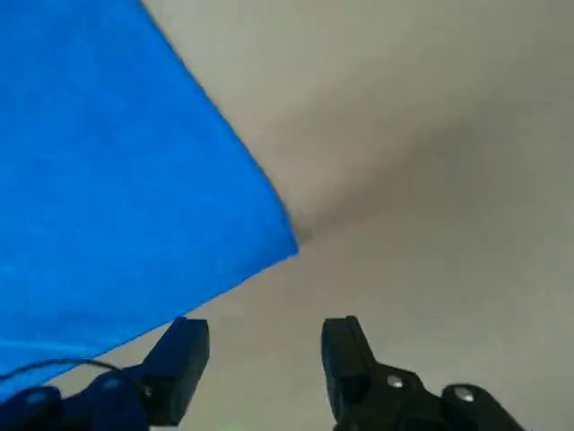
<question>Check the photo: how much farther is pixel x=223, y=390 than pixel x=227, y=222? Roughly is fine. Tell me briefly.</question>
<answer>By about 8 cm.</answer>
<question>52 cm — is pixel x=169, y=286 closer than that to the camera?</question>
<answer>Yes</answer>
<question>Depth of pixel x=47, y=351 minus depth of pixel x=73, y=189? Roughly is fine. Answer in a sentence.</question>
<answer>I'd say 7 cm.</answer>
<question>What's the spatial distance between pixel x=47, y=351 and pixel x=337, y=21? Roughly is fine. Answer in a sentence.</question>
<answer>It comes to 38 cm.</answer>
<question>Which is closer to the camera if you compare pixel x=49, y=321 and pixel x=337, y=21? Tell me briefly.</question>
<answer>Pixel x=337, y=21, by the look of it.</answer>
